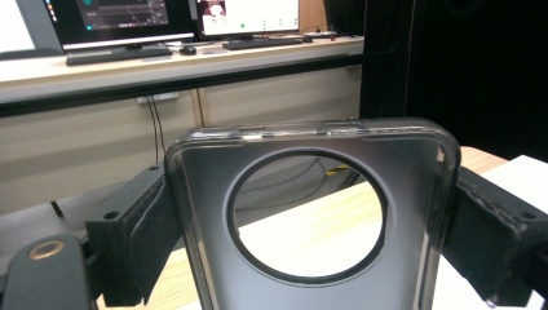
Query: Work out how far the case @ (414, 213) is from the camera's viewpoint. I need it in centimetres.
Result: 7.8 cm.
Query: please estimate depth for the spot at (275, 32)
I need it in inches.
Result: Roughly 69.9 in.
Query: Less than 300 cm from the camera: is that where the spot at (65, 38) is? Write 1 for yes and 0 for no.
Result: 1
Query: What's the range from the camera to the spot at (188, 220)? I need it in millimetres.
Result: I'd say 82 mm.
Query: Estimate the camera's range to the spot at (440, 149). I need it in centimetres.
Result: About 7.2 cm.
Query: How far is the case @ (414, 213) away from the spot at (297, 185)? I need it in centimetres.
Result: About 166.0 cm, straight-line.
